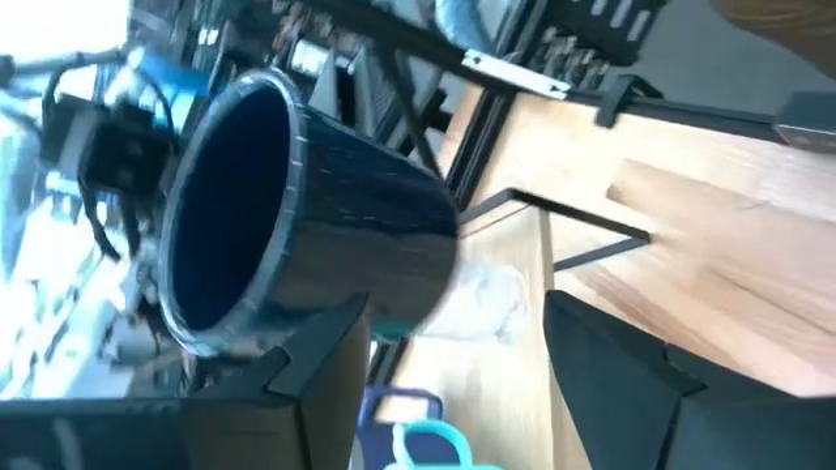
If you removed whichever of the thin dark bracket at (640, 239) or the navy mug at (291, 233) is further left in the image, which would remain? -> the thin dark bracket
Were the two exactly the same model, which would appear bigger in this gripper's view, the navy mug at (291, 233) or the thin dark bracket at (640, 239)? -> the navy mug
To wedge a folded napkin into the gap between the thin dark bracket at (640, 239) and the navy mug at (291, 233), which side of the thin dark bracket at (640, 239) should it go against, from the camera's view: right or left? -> left
